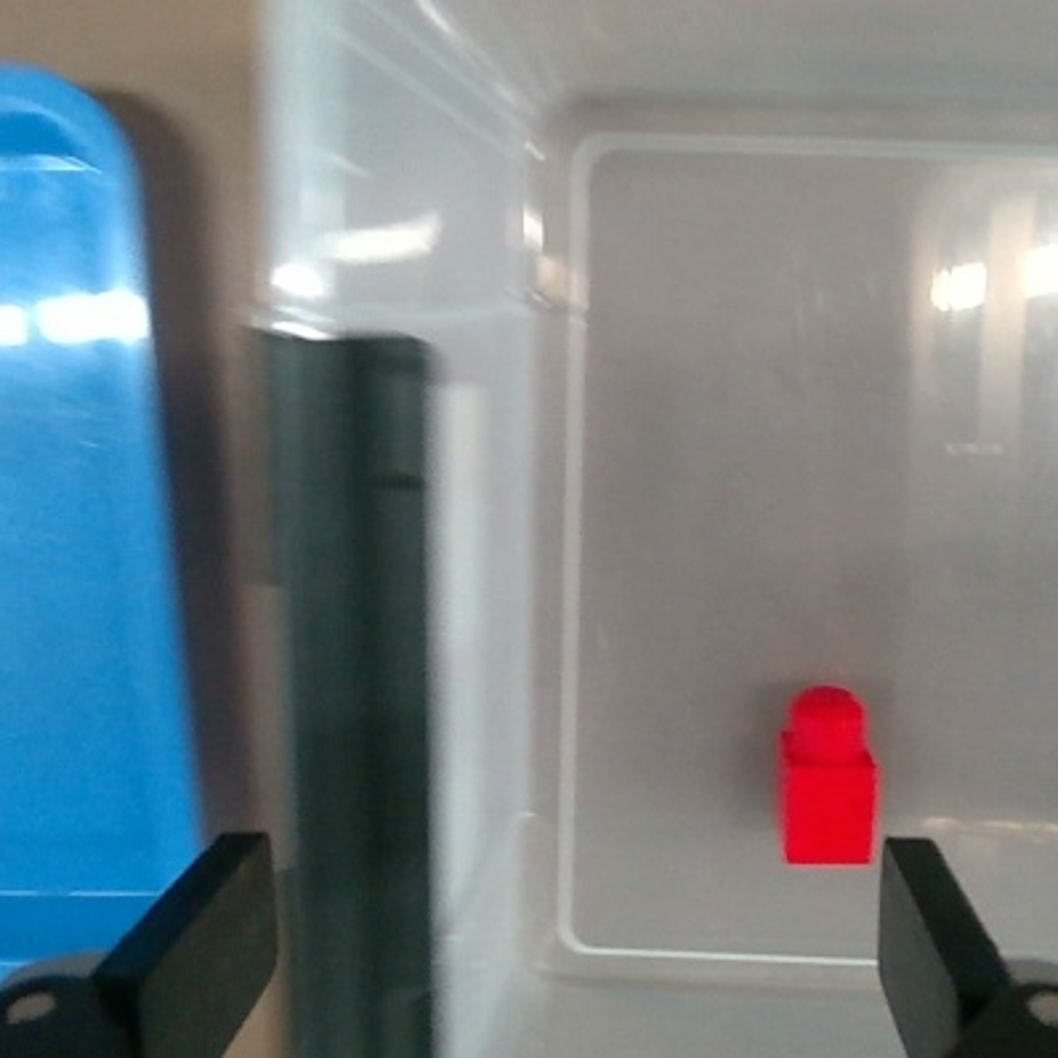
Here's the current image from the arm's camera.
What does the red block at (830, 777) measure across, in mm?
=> 32 mm
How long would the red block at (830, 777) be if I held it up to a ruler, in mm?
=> 61 mm
